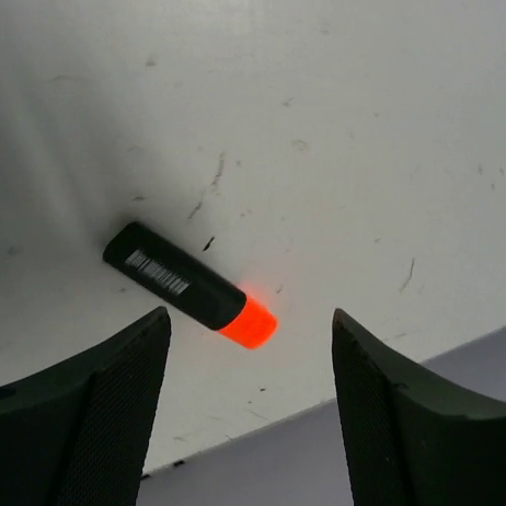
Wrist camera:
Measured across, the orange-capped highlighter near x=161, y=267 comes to 2.5cm.
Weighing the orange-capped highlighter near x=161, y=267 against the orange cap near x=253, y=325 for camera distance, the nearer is the orange-capped highlighter.
